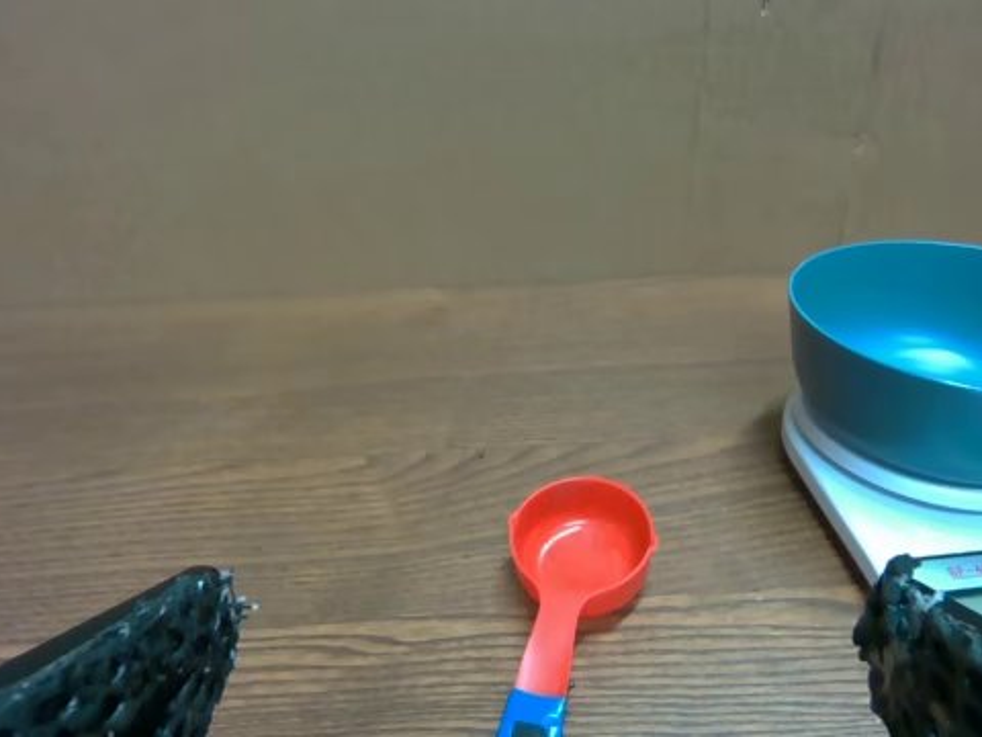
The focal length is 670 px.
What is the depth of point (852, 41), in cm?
53.3
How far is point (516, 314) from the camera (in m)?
0.557
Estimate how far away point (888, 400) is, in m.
0.285
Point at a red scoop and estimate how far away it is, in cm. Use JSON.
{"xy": [582, 525], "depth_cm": 32.1}
